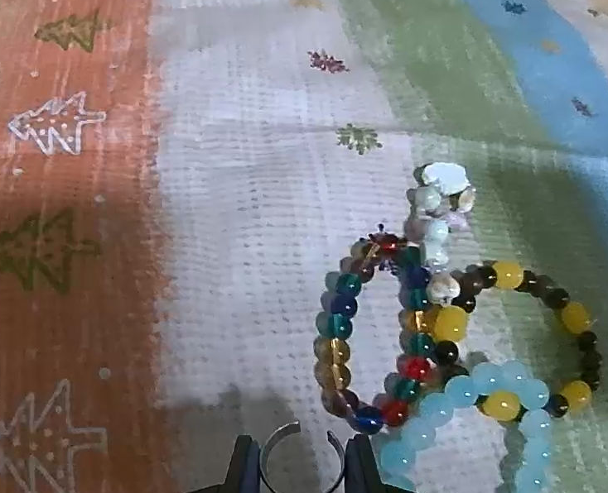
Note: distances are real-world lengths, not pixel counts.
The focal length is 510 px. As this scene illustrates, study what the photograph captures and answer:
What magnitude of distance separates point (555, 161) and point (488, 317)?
12.8cm

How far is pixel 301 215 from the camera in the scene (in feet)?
0.66

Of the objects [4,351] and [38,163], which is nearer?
[4,351]

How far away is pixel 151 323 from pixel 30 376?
0.144ft

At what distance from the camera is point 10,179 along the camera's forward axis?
178 millimetres

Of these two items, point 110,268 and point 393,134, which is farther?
point 393,134

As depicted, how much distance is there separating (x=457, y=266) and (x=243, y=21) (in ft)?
0.57

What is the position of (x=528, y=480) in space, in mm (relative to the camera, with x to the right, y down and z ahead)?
(84, 84, 161)

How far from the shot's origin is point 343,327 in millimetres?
176

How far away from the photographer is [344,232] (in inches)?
7.92

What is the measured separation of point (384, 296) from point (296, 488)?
0.08 meters

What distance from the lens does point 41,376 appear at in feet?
0.46

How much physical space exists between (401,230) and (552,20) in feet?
1.06

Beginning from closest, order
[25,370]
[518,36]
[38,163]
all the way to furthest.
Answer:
[25,370]
[38,163]
[518,36]

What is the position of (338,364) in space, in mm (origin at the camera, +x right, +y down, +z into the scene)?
(12, 40, 169)

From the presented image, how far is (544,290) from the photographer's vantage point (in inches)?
8.28

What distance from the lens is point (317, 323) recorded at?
17.6 cm

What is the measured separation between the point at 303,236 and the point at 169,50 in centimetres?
12.3

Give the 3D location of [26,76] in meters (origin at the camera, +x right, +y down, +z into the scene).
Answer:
(-0.131, -0.087, 0.209)

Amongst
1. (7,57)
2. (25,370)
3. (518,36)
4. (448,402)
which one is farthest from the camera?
(518,36)

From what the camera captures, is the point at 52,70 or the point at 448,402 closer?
the point at 448,402

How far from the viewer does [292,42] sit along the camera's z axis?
0.26m

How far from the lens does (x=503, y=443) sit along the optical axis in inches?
6.64
